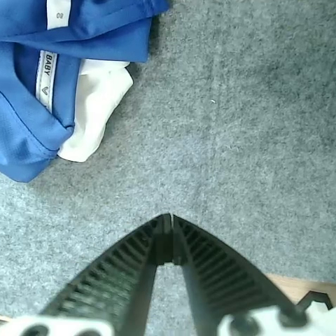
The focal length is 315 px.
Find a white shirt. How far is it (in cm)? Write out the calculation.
Pixel: (97, 105)
Edge pixels: (83, 162), (110, 61)
Apparent size = √((110 - 83)² + (162 - 61)²) = 105 px
Actual size ≈ 7.6 cm
Depth = focal length · actual size / apparent size = 315 · 7.6 / 105 = 22.8 cm
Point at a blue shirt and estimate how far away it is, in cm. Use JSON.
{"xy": [16, 105], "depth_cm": 20.5}
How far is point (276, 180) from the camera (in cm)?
23.4
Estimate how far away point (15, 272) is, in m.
0.289
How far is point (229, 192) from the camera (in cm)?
24.2
